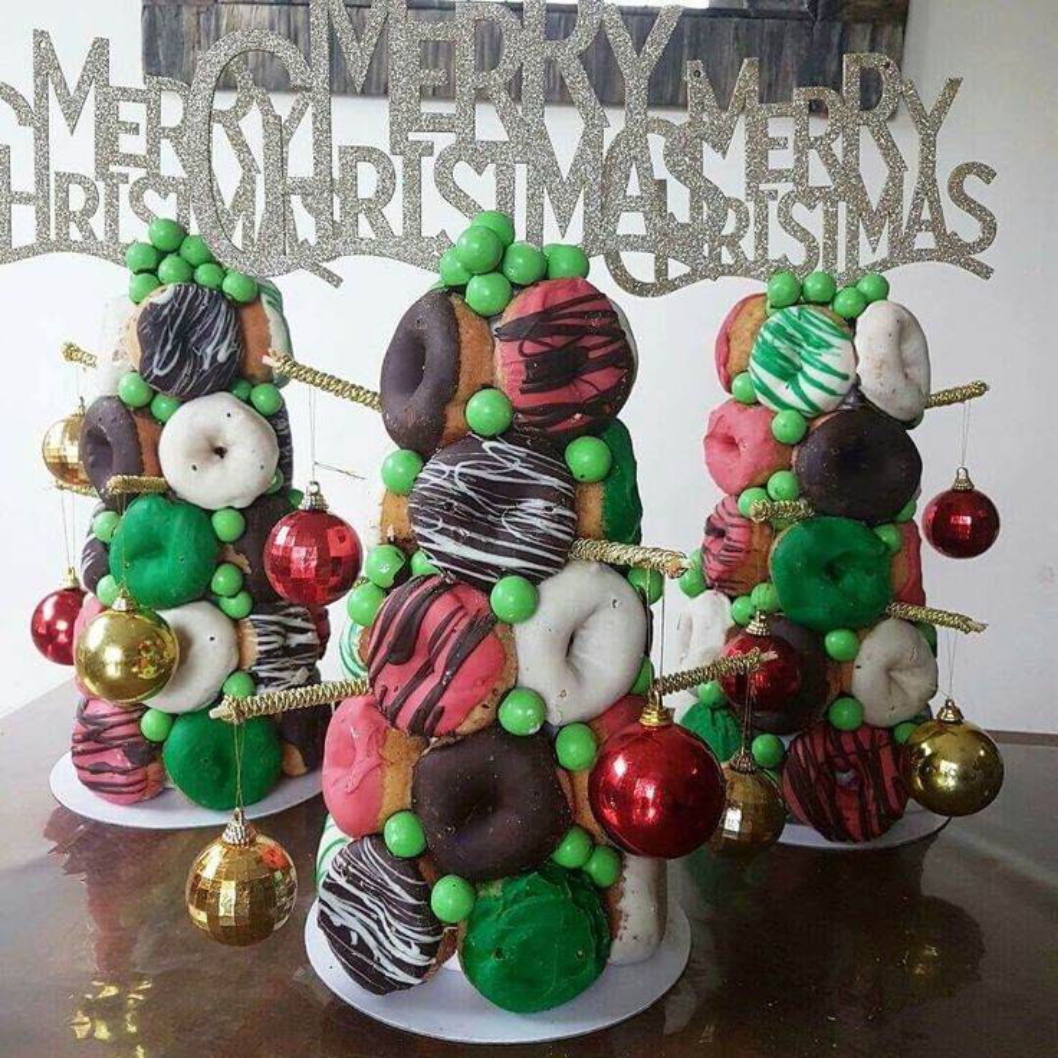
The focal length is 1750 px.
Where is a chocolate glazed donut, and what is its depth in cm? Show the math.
Position in the image: (490, 804)
Edge pixels: (411, 799), (568, 808)
Size in the image = √((568 − 411)² + (808 − 799)²) = 157 px
True size ≈ 7.5 cm
Depth = focal length × true size ÷ size in the image = 1750 × 7.5 ÷ 157 = 83.6 cm
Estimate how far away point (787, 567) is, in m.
1.053
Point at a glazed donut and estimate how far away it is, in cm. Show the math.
Position in the image: (495, 509)
Edge pixels: (408, 508), (575, 513)
Size in the image = √((575 − 408)² + (513 − 508)²) = 167 px
True size ≈ 7.8 cm
Depth = focal length × true size ÷ size in the image = 1750 × 7.8 ÷ 167 = 81.7 cm
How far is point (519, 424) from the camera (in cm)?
83.7
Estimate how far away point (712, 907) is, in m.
0.963
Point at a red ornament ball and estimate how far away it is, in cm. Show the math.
Position in the image: (657, 791)
Edge pixels: (604, 742), (709, 837)
Size in the image = √((709 − 604)² + (837 − 742)²) = 142 px
True size ≈ 6.5 cm
Depth = focal length × true size ÷ size in the image = 1750 × 6.5 ÷ 142 = 80.1 cm
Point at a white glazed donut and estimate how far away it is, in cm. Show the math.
Position in the image: (582, 641)
Edge pixels: (559, 723), (603, 564)
Size in the image = √((603 − 559)² + (723 − 564)²) = 165 px
True size ≈ 7.9 cm
Depth = focal length × true size ÷ size in the image = 1750 × 7.9 ÷ 165 = 83.8 cm
